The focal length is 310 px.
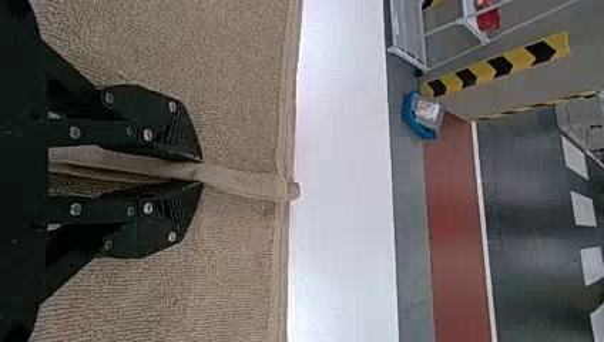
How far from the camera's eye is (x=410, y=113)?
1.903m

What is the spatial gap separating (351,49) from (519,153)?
13.175 ft

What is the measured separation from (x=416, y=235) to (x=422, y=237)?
0.065 metres

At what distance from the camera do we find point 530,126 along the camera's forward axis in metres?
4.062

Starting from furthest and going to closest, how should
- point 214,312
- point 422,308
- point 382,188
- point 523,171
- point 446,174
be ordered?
point 523,171 → point 446,174 → point 422,308 → point 382,188 → point 214,312

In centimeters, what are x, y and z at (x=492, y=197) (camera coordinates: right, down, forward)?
(168.0, 25.0, 278.2)

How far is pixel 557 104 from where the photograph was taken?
5.241 meters

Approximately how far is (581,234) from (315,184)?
6926 millimetres

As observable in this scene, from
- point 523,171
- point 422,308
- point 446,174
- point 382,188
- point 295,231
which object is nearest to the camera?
point 295,231

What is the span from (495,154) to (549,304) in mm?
1971

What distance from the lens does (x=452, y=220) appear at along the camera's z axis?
2209mm

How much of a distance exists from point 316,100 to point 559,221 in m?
5.444

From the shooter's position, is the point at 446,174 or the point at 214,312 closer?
the point at 214,312

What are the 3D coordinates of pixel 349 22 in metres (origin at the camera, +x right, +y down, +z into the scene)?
(0.051, -0.175, 0.366)

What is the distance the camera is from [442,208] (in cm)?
212.5

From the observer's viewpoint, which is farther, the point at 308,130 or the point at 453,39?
the point at 453,39

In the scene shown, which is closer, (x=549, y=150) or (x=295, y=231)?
(x=295, y=231)

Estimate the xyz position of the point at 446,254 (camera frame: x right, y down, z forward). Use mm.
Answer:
(944, 571, 2076)

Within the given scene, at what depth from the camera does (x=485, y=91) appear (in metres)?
2.016

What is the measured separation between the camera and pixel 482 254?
2464 millimetres

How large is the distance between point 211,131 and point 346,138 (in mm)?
152

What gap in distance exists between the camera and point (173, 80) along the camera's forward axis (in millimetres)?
220

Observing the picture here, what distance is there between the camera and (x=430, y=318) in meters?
1.830
